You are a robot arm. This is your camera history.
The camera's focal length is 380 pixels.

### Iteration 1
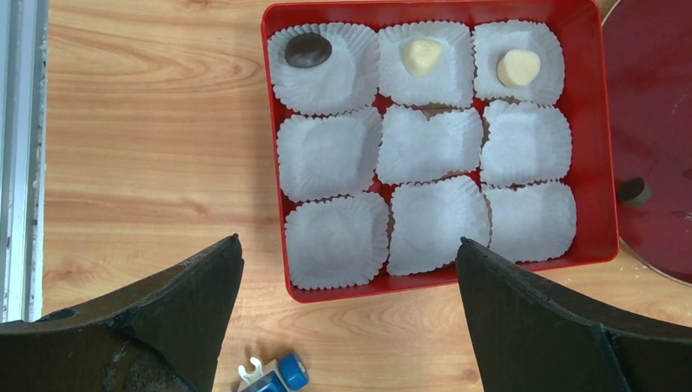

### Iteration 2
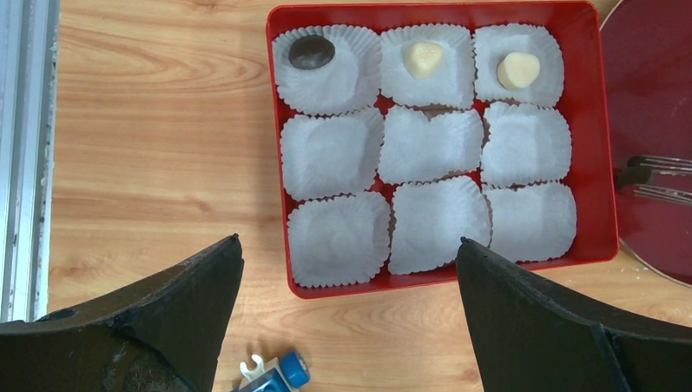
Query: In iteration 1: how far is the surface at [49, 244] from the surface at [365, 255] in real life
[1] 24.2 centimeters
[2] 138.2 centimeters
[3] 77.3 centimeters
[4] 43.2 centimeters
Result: 1
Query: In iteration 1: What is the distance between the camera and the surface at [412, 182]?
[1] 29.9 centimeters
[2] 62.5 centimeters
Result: 1
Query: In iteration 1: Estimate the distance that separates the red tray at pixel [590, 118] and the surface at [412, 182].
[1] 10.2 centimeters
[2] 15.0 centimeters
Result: 2
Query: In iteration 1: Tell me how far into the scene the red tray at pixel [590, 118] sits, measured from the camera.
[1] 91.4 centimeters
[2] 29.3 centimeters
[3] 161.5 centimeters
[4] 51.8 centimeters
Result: 2
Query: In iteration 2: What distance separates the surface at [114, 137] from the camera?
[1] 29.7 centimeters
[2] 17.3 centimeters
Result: 1
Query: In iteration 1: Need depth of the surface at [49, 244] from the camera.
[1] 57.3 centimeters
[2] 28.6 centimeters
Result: 2
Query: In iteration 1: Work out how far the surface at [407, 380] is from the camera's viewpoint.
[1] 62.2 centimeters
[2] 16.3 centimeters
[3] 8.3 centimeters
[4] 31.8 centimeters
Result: 4
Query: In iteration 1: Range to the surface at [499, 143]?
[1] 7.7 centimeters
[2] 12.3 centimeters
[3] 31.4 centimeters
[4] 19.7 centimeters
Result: 3
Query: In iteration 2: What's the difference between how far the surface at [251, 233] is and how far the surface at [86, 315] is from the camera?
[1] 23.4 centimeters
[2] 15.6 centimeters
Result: 1
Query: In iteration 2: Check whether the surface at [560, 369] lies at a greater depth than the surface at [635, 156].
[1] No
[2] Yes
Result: 1
